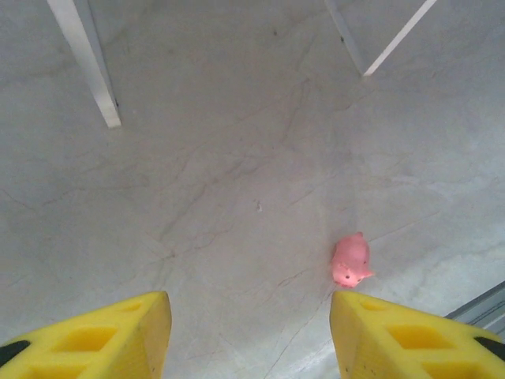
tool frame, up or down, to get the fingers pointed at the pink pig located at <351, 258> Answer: down
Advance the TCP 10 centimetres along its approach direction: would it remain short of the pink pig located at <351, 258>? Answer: yes
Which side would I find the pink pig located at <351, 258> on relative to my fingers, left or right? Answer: right
